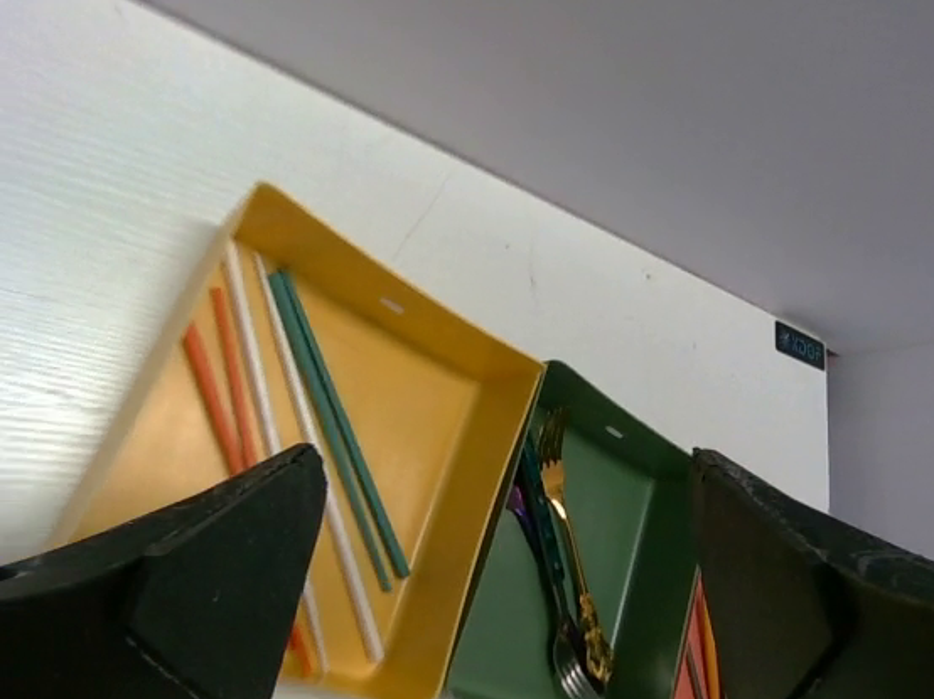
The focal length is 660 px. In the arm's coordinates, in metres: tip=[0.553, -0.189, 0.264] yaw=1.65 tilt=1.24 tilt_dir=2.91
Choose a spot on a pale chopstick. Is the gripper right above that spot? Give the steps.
Pale chopstick: at (361, 603)
Spot straight below the gripper: (203, 504)
Gap right in the picture ≈ 0.088 m
Gap up in the picture ≈ -0.050 m
Picture right, in the arm's axes = (cos(yaw), sin(yaw)) = (cos(1.65), sin(1.65)) = (-0.079, 0.997)
Picture up, in the arm's axes = (-sin(yaw), cos(yaw)) = (-0.997, -0.079)
Move = gap right * picture right + gap up * picture up = 0.088 * (-0.079, 0.997) + (-0.050) * (-0.997, -0.079) = (0.043, 0.092) m
Target = tip + move = (0.553, -0.189) + (0.043, 0.092) = (0.596, -0.097) m
Length of the move = sqrt(0.043^2 + 0.092^2) = 0.102 m
Lined up (within 0.02 m)? 0.102 >= 0.02, so no
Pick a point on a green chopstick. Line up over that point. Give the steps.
Green chopstick: at (300, 354)
Spot straight below the gripper: (203, 504)
Gap right in the picture ≈ 0.039 m
Gap up in the picture ≈ 0.082 m
Picture right, in the arm's axes = (cos(yaw), sin(yaw)) = (cos(1.65), sin(1.65)) = (-0.079, 0.997)
Picture up, in the arm's axes = (-sin(yaw), cos(yaw)) = (-0.997, -0.079)
Move = gap right * picture right + gap up * picture up = 0.039 * (-0.079, 0.997) + 0.082 * (-0.997, -0.079) = (-0.085, 0.032) m
Target = tip + move = (0.553, -0.189) + (-0.085, 0.032) = (0.468, -0.157) m
Length of the move = sqrt((-0.085)^2 + 0.032^2) = 0.091 m
Lined up before moving (within 0.02 m)? 0.091 >= 0.02, so no
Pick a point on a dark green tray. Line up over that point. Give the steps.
Dark green tray: at (628, 482)
Spot straight below the gripper: (203, 504)
Gap right in the picture ≈ 0.307 m
Gap up in the picture ≈ 0.032 m
Picture right, in the arm's axes = (cos(yaw), sin(yaw)) = (cos(1.65), sin(1.65)) = (-0.079, 0.997)
Picture up, in the arm's axes = (-sin(yaw), cos(yaw)) = (-0.997, -0.079)
Move = gap right * picture right + gap up * picture up = 0.307 * (-0.079, 0.997) + 0.032 * (-0.997, -0.079) = (-0.056, 0.304) m
Target = tip + move = (0.553, -0.189) + (-0.056, 0.304) = (0.497, 0.115) m
Length of the move = sqrt((-0.056)^2 + 0.304^2) = 0.309 m
Lined up before moving (within 0.02 m)? 0.309 >= 0.02, so no
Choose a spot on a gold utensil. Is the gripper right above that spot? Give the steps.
Gold utensil: at (597, 650)
Spot straight below the gripper: (203, 504)
Gap right in the picture ≈ 0.275 m
Gap up in the picture ≈ -0.091 m
Picture right, in the arm's axes = (cos(yaw), sin(yaw)) = (cos(1.65), sin(1.65)) = (-0.079, 0.997)
Picture up, in the arm's axes = (-sin(yaw), cos(yaw)) = (-0.997, -0.079)
Move = gap right * picture right + gap up * picture up = 0.275 * (-0.079, 0.997) + (-0.091) * (-0.997, -0.079) = (0.069, 0.281) m
Target = tip + move = (0.553, -0.189) + (0.069, 0.281) = (0.622, 0.092) m
Length of the move = sqrt(0.069^2 + 0.281^2) = 0.289 m
Lined up (within 0.02 m)? 0.289 >= 0.02, so no
